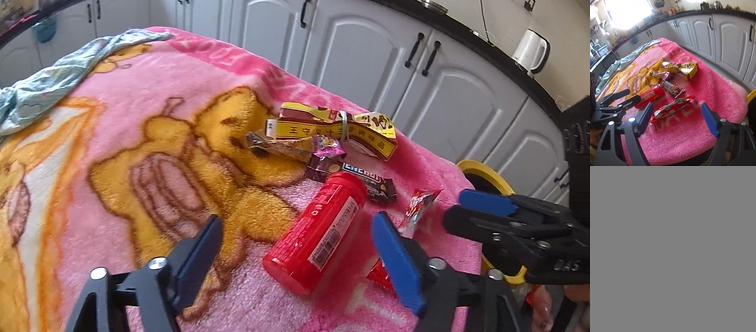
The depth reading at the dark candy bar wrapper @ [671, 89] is 193 millimeters.
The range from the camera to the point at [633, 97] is 147 millimeters.
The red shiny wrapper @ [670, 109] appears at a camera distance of 155 millimeters.
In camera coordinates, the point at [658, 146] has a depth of 121 millimeters.
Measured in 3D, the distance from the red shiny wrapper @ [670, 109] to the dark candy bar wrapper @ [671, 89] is 54 millimeters.
